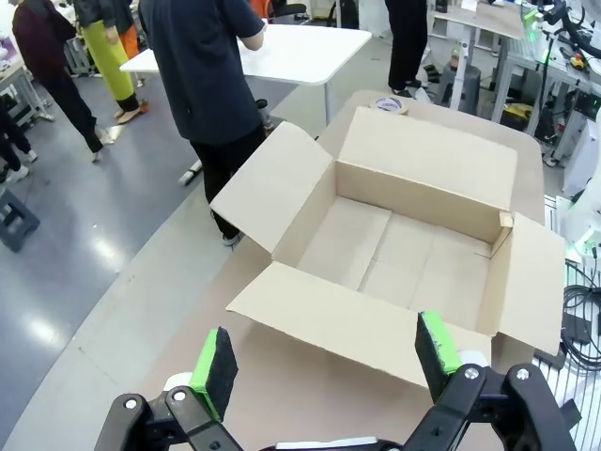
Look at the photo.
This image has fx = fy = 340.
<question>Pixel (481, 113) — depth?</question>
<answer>93.1 in.</answer>
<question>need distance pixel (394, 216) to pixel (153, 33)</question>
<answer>37.2 in.</answer>
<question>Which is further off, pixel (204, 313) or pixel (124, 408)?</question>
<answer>Pixel (204, 313).</answer>
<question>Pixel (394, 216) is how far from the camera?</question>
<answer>26.6 in.</answer>
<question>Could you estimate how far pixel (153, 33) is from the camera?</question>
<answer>36.0 in.</answer>
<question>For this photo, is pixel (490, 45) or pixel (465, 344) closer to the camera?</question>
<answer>Pixel (465, 344).</answer>
